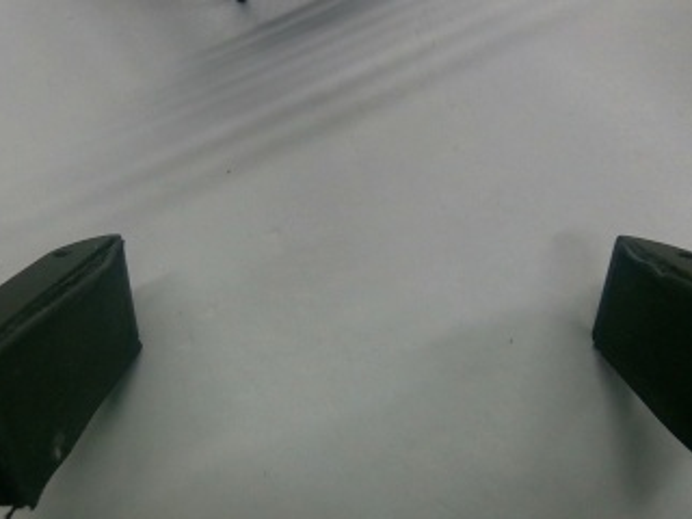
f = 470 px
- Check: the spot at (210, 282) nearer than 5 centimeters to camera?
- no
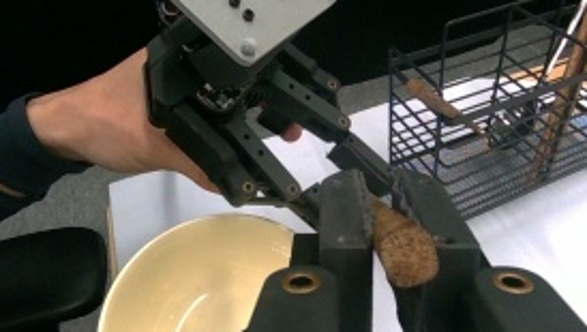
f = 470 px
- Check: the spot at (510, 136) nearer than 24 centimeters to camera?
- no
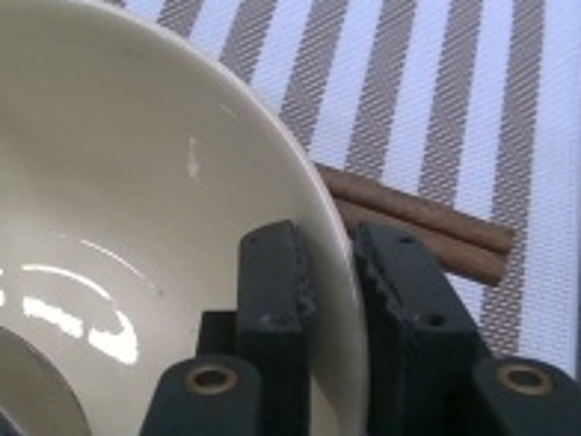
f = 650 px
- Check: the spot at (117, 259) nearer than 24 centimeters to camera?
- yes
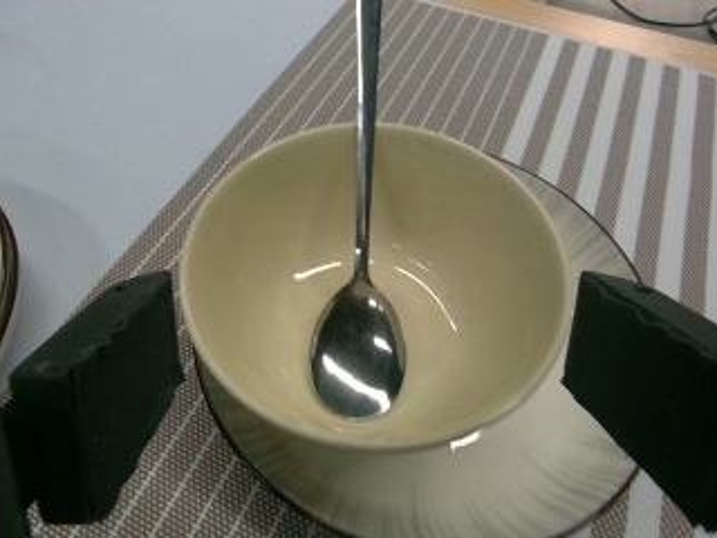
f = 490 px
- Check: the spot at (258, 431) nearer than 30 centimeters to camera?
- yes
